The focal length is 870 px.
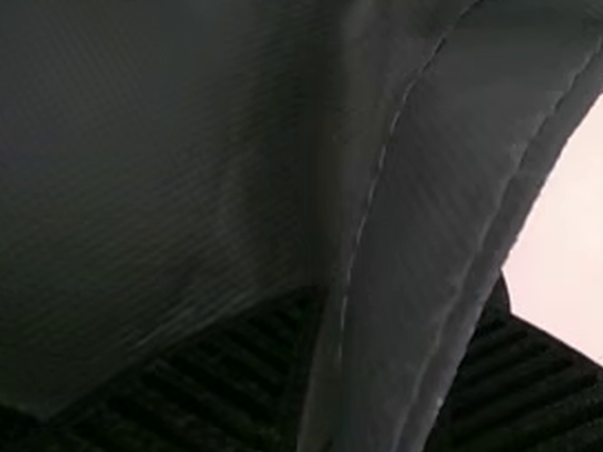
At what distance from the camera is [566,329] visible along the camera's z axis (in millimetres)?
355

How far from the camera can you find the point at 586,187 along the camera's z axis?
37.0cm

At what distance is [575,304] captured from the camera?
0.359 m

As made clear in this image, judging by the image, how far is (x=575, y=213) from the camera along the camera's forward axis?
0.366m
